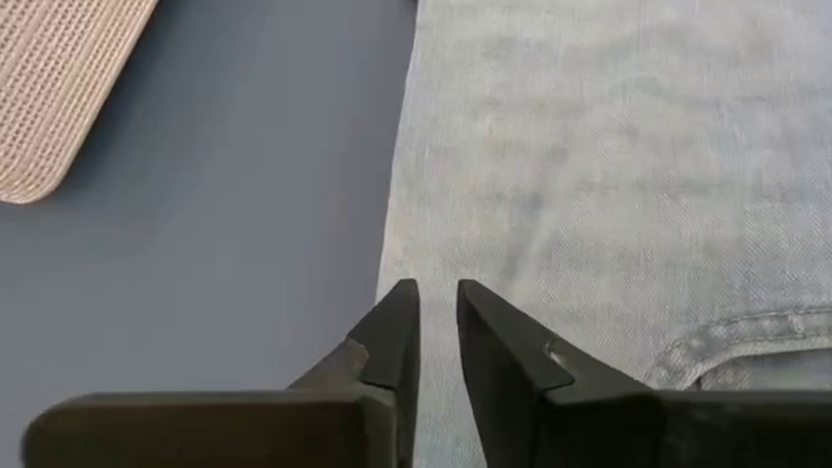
1. Left or right: which direction should I push the denim near [614, 165] to close its gap with the photo's centre line?
left
2. Imagine showing someone this image flipped left-to-right; which object would they see farther right, the denim near [614, 165] or the stitched hem near [787, 331]?
the denim
3. Once the photo is flipped left to right, which side of the frame holds the stitched hem near [787, 331], left or right?
left
